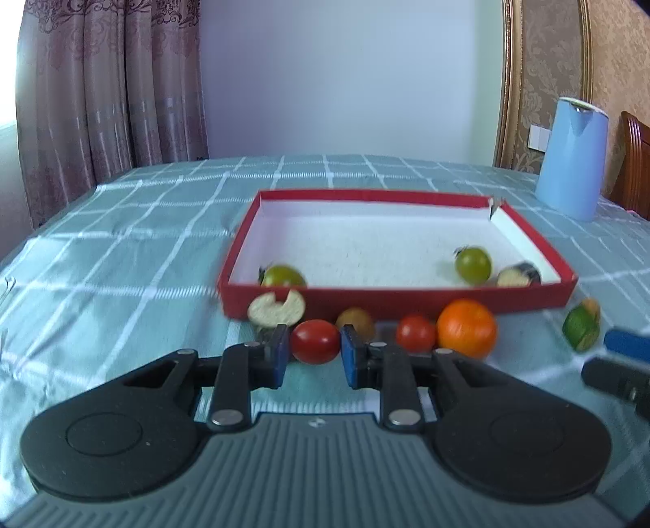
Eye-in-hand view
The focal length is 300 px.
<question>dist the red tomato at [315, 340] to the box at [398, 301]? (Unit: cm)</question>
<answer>8.6</answer>
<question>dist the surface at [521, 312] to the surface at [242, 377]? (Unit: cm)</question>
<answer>24.3</answer>
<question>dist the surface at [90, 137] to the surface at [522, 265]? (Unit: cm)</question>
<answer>101.8</answer>
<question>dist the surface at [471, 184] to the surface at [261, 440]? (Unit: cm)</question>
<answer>58.3</answer>
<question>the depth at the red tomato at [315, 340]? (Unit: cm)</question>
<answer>13.9</answer>
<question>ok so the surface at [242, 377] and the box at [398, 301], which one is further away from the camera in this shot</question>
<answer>box at [398, 301]</answer>
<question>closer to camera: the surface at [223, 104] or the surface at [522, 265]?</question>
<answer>surface at [522, 265]</answer>
